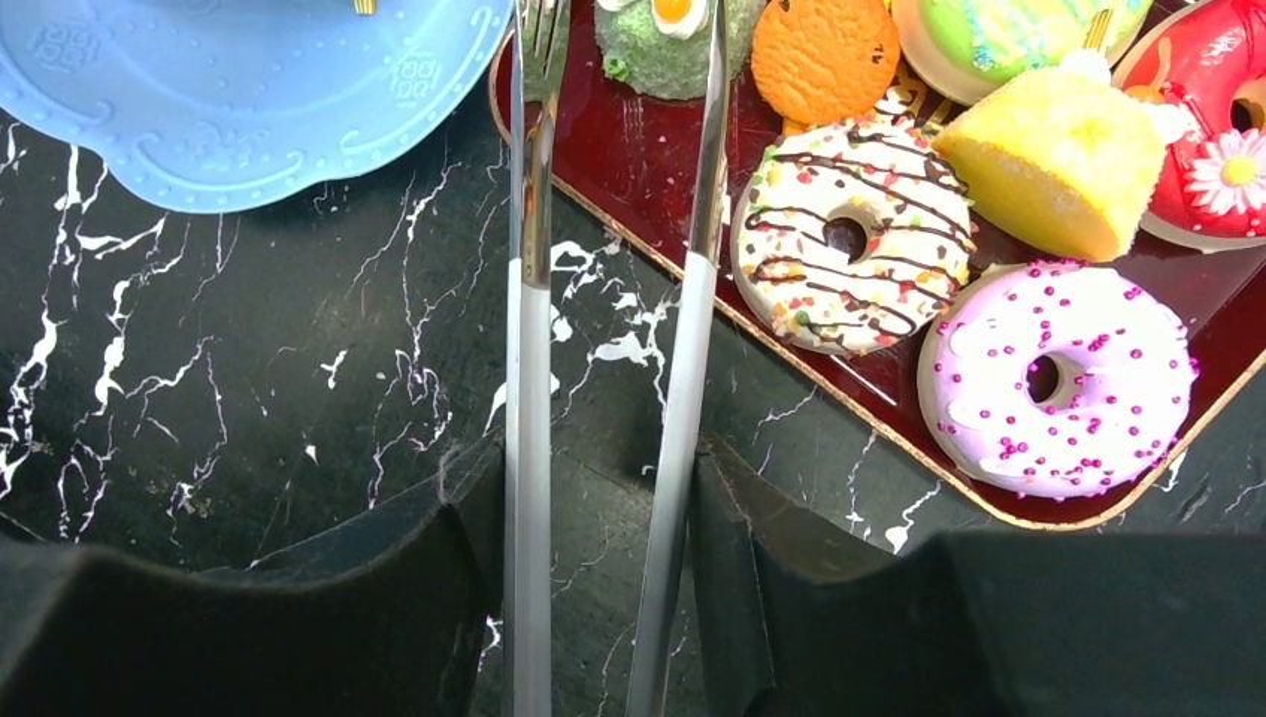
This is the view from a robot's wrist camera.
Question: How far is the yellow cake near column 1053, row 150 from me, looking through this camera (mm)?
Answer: It's roughly 152 mm from the lens.

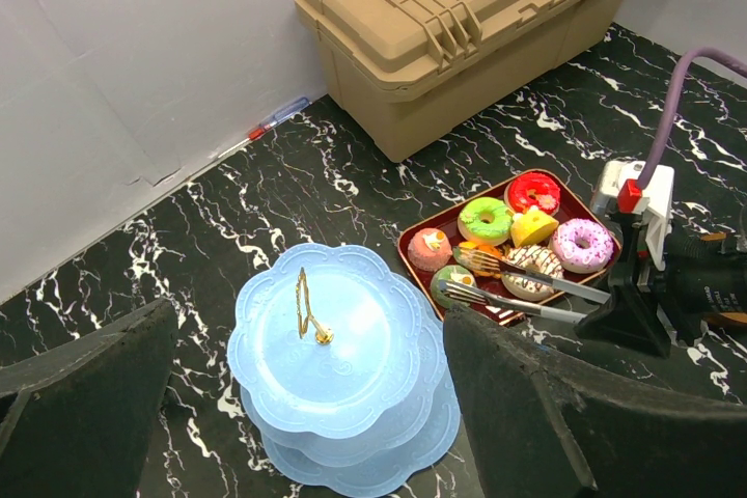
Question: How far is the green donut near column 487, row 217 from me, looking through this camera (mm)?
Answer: It's roughly 590 mm from the lens.

